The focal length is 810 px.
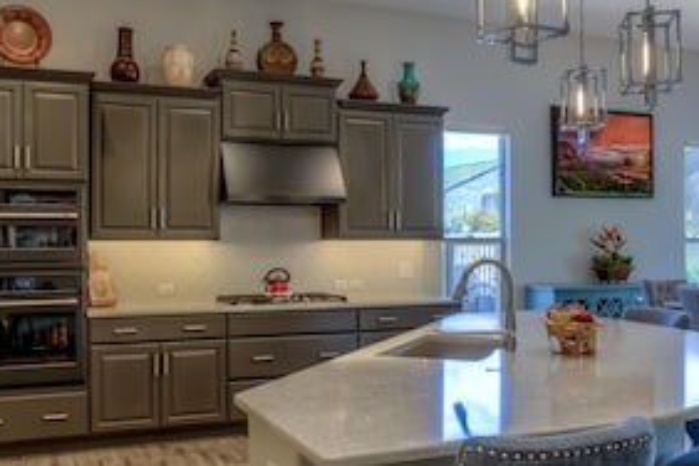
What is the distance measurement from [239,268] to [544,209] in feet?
9.32

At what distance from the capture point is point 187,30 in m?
5.92

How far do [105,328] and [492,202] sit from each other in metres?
3.53

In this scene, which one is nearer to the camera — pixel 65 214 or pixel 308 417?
pixel 308 417

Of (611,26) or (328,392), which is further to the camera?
(611,26)

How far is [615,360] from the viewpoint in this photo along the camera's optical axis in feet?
9.24

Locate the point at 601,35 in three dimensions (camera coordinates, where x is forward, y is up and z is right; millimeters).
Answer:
(7393, 1811, 2321)

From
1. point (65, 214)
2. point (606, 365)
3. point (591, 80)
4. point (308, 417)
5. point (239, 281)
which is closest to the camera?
point (308, 417)

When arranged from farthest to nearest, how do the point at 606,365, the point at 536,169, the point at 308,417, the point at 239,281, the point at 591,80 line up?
the point at 536,169 → the point at 239,281 → the point at 591,80 → the point at 606,365 → the point at 308,417

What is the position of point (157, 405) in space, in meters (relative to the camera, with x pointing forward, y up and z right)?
(5.27, -1.11, -1.23)

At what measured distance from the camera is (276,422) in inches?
76.5

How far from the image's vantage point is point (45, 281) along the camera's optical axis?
5.08 m

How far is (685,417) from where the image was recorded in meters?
2.02

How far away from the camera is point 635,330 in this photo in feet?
12.1

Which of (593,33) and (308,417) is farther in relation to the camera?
(593,33)

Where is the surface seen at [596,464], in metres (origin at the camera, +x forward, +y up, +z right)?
(1.59, -0.46, 0.49)

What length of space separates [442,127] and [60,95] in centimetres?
287

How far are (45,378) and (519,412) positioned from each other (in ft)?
12.5

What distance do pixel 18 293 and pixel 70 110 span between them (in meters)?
1.19

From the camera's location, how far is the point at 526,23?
2577 mm

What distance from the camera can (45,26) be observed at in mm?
5438

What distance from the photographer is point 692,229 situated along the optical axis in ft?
26.2

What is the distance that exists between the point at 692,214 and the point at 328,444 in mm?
7196
